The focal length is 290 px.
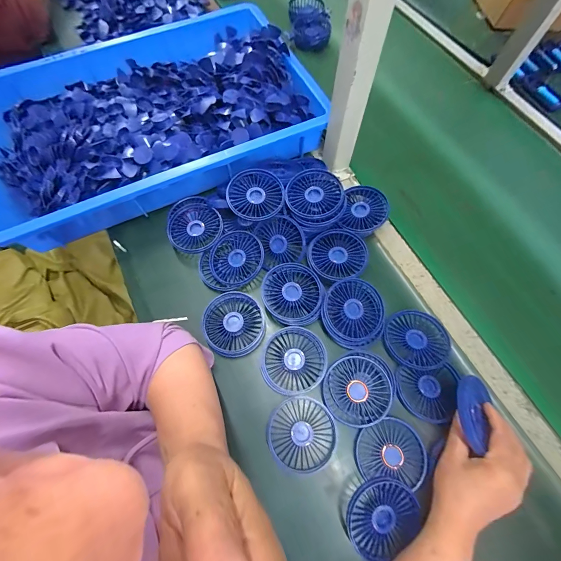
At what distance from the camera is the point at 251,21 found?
24.06 inches

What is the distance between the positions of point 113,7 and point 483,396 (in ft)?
3.454

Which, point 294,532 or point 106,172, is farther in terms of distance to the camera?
point 106,172

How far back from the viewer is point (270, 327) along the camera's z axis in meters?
0.439

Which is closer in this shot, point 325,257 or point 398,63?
point 325,257

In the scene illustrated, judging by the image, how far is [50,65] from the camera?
544mm

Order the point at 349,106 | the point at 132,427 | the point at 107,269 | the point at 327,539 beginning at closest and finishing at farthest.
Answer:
the point at 132,427
the point at 327,539
the point at 349,106
the point at 107,269

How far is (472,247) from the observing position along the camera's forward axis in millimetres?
494

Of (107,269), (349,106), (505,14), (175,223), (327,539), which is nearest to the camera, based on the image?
(327,539)

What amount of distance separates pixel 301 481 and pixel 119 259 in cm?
42.8

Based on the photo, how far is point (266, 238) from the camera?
0.463 meters

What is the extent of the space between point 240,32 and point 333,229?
50.2 cm

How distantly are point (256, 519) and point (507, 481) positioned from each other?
304 millimetres

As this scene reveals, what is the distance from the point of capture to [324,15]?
687 mm

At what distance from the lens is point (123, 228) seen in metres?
0.501

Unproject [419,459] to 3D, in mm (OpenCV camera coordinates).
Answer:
(171, 221, 358)

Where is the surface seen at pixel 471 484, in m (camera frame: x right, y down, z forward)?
(0.204, 0.217, 0.309)

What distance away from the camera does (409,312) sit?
16.98 inches

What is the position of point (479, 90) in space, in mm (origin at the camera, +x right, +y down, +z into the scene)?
(422, -404, 616)

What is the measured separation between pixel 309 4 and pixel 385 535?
3.381ft

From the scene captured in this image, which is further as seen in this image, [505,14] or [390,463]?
[505,14]

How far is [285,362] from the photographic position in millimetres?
405

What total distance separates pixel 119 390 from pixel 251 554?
0.702ft
